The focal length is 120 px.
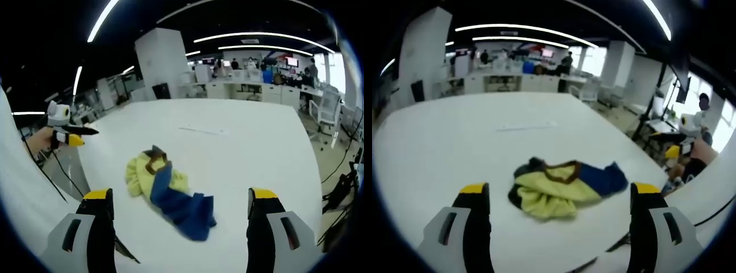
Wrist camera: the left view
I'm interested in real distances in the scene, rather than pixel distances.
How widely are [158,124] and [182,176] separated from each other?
526 mm

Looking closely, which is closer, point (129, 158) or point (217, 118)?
point (129, 158)

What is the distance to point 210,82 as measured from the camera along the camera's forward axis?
2260mm

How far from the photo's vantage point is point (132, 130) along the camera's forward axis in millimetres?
840

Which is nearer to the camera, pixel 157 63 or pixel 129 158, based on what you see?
pixel 129 158

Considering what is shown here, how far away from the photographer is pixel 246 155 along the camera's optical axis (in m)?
0.389

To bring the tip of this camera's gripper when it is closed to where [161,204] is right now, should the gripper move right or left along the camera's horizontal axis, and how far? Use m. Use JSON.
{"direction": "left", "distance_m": 0.058}

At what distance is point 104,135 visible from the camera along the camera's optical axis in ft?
3.003

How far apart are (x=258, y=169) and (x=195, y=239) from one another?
28.2cm

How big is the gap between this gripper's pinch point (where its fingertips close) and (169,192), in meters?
0.168

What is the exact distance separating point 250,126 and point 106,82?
6810mm

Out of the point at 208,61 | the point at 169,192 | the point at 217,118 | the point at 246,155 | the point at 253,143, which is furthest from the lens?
the point at 208,61

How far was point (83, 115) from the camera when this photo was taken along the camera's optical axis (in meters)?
4.412

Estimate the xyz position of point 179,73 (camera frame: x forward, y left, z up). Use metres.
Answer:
(3.049, 0.019, 1.790)

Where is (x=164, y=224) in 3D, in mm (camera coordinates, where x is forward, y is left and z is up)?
(244, 40, -219)

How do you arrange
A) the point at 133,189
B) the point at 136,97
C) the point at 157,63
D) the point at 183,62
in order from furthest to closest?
the point at 183,62, the point at 157,63, the point at 136,97, the point at 133,189

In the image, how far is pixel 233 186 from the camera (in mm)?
299

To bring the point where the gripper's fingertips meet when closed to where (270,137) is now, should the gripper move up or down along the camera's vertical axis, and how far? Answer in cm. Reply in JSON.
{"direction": "up", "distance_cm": 5.7}

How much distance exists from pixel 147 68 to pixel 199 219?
3.680 metres

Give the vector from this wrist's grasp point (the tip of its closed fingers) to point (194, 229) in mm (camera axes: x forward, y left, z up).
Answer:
(74, -19, -144)

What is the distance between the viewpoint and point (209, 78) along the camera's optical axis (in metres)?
2.399

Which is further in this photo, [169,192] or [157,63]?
[157,63]

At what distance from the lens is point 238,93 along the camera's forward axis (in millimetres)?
3973

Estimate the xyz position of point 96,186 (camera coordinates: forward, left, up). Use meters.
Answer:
(0.391, 0.352, -0.211)

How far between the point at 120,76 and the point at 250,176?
7.165m

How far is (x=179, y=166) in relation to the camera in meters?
0.424

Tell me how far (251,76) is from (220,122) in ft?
6.405
